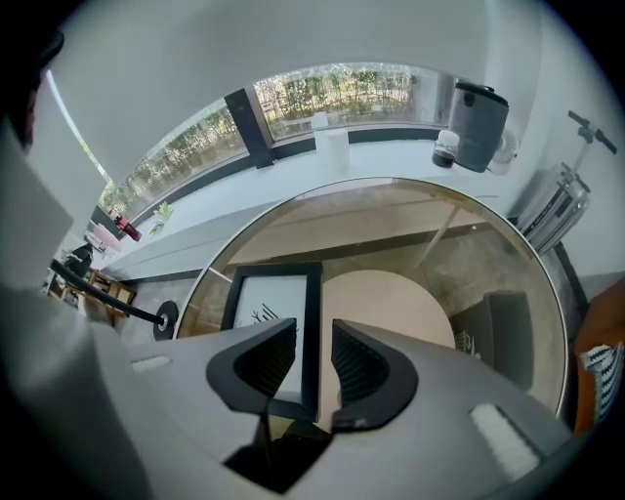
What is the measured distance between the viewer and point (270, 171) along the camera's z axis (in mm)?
528

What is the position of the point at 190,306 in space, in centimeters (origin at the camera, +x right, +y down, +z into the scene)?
(-18.7, 8.8, 17.7)

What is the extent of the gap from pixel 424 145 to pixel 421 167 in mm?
236

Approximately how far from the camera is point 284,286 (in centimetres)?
12.5

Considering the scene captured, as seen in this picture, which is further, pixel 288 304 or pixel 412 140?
pixel 412 140

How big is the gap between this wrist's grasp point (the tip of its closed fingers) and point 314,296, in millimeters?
19

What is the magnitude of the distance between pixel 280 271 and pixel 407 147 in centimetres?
66.5

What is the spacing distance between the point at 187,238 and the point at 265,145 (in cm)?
48.6

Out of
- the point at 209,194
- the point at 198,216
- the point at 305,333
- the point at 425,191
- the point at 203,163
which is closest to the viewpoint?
the point at 305,333

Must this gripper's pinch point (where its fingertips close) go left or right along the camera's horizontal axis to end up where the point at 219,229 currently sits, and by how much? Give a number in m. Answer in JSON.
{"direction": "left", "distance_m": 0.328}

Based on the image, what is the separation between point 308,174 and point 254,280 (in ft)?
1.397

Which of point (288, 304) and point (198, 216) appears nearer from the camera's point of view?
point (288, 304)

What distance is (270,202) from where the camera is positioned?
0.412m

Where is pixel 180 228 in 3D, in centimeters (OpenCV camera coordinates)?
(-53.3, -8.2, 46.5)

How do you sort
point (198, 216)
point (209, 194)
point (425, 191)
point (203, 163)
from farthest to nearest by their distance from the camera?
1. point (203, 163)
2. point (209, 194)
3. point (198, 216)
4. point (425, 191)

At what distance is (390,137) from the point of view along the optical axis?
50.3 cm

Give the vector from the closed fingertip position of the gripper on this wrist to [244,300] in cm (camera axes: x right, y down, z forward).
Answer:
(-5.8, -0.4, 2.1)

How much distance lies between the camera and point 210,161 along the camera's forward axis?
0.619 m

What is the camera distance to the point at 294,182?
17.48 inches

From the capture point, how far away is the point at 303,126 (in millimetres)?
559

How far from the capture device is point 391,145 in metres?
0.481

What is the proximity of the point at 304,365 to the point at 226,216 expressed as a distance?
1.560 ft

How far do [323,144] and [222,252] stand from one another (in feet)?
1.346

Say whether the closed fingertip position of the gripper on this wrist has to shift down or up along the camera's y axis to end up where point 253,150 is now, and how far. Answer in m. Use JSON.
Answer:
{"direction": "up", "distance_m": 0.448}

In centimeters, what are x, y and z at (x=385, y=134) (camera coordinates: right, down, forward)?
(30.2, -48.6, 49.7)

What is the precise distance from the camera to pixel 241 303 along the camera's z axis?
0.415ft

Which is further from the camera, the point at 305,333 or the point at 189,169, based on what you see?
the point at 189,169
